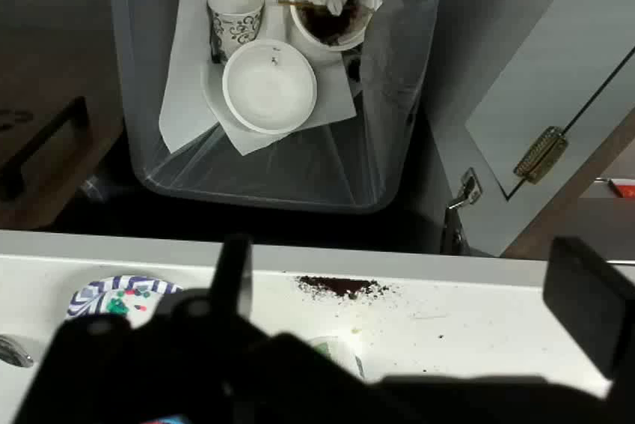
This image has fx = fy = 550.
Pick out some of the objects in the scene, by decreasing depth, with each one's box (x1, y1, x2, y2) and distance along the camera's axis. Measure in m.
1. white bowl: [223, 39, 317, 135], 0.906 m
2. white paper napkin: [203, 52, 356, 155], 0.905 m
3. coffee grounds pile: [300, 3, 359, 46], 0.884 m
4. bowl of colorful beads: [66, 275, 180, 328], 0.502 m
5. coffee grounds pile: [297, 276, 390, 300], 0.487 m

